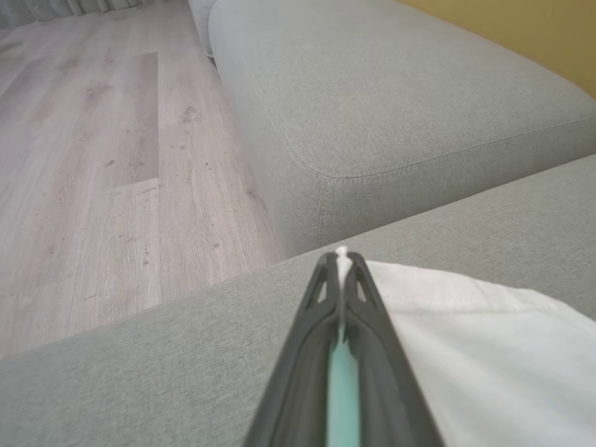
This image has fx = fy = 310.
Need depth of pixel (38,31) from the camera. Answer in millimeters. About 2408 mm.
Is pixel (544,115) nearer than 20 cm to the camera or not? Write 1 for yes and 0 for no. 0
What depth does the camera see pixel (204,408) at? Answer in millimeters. The depth is 174 mm.
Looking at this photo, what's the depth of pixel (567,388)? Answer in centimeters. The depth is 13.0 cm.
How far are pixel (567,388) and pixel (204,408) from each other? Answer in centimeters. The distance is about 19.0 cm.
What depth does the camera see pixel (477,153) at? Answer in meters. It's roughly 0.393 m from the lens.
